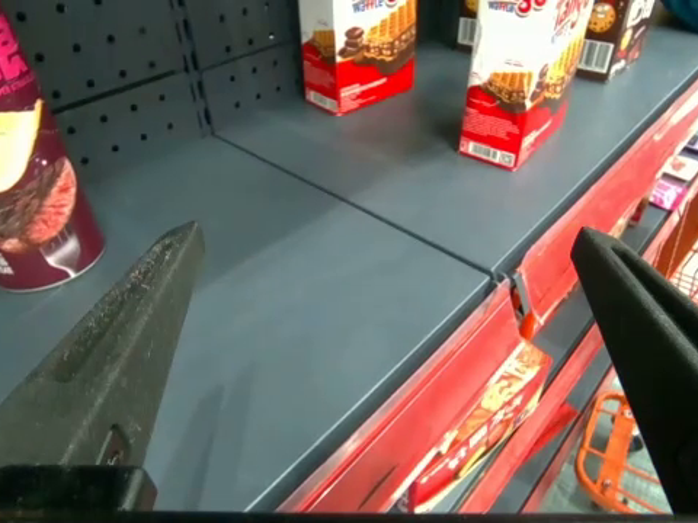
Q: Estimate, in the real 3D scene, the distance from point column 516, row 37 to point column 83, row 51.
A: 30.8cm
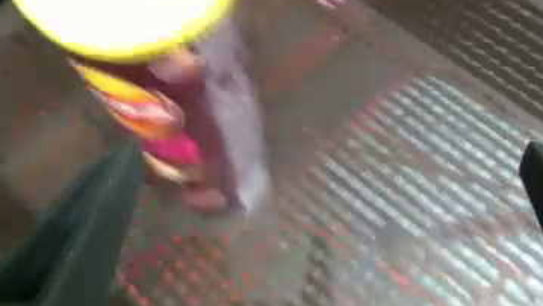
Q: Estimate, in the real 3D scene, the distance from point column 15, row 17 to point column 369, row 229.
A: 28.0cm
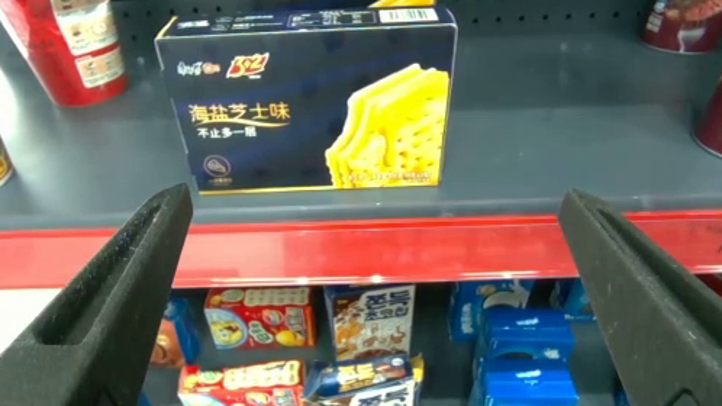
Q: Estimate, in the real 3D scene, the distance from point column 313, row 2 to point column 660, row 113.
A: 28.5cm
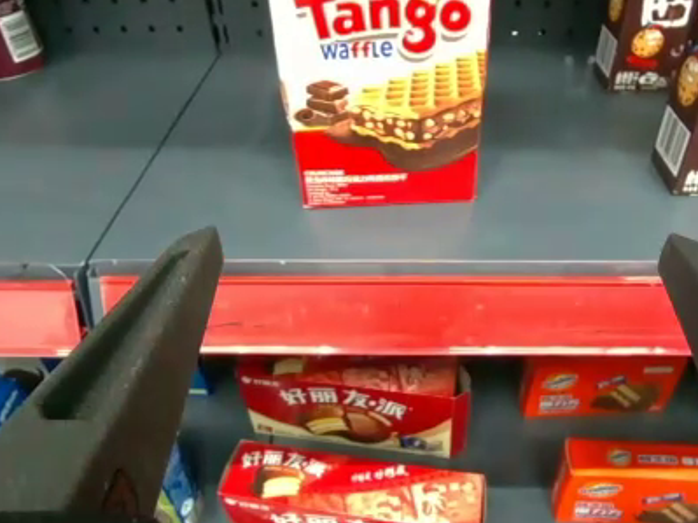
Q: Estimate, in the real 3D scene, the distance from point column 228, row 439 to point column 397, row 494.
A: 24.3cm
